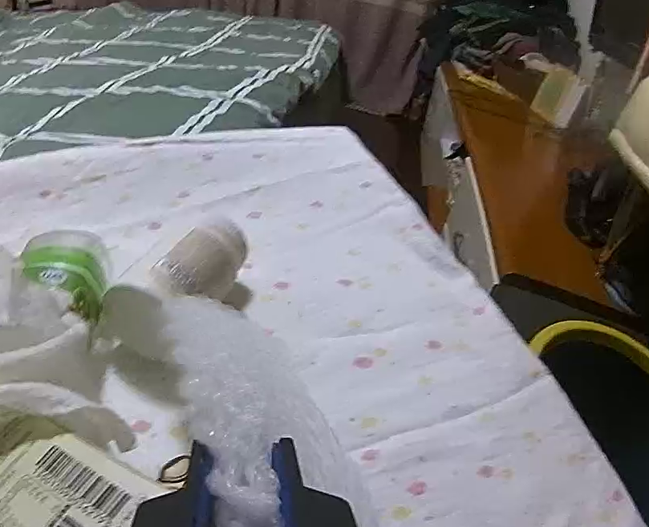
In this image, the depth of point (371, 391) is roughly 25cm.
Taking depth into account, point (371, 391) and point (247, 450) are 15cm apart.
Point (38, 5) and point (203, 150) are 337cm apart.
